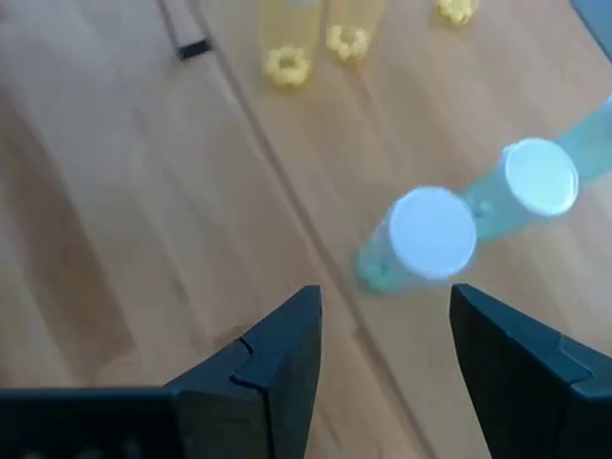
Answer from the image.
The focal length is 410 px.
Prompt: Which should a helper touch first if told to work through the objects from left to right in this photo, the small bottle located at column 301, row 24 or the white cap located at column 539, row 167?
Response: the small bottle

Prompt: If I nudge the white cap located at column 539, row 167 away from the small bottle located at column 301, row 24, which way does it travel in the photo, left or right?
Response: right

Prompt: If the robot must leave behind whichever item appears nearer the bottom of the photo, which of the small bottle located at column 301, row 24 or the white cap located at column 539, row 167 does it take?
Response: the small bottle

Prompt: If the photo were read like a map with north at the top, which of the small bottle located at column 301, row 24 or the white cap located at column 539, row 167 would be further south?
Response: the white cap

